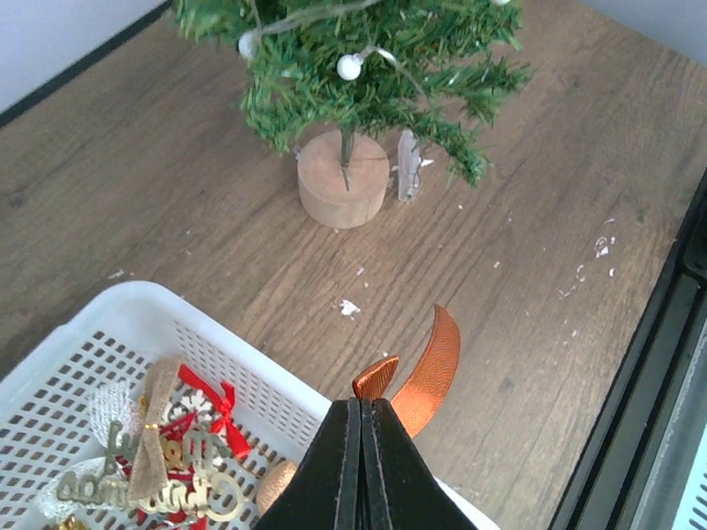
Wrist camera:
- ok so the spot at 148,150 and the gold script ornament near 170,498, which one is further away from the camera in this shot
- That would be the spot at 148,150.
- ok so the spot at 530,269 and the red bow near 225,419, which one is further away from the camera in this shot
- That would be the spot at 530,269.
- ok so the spot at 349,145 and the orange ribbon near 425,370, which one is further away from the camera in this shot
- That would be the spot at 349,145.
- i need the depth for the spot at 587,261
Report lengths in cm. Roughly is fine.
- Estimated at 48 cm.
- Depth reading at the spot at 399,235? Report lengths in cm. Roughly is fine.
- Maybe 48 cm.
